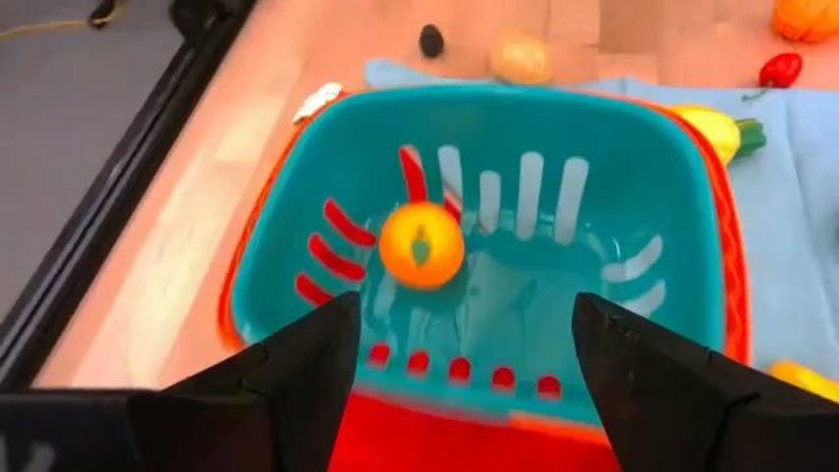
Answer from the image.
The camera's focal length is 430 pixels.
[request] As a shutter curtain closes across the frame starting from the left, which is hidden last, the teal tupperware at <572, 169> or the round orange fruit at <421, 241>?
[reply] the teal tupperware
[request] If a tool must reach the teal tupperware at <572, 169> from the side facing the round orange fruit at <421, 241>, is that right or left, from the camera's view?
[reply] left
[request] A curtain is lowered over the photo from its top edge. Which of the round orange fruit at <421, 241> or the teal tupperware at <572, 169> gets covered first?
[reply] the teal tupperware
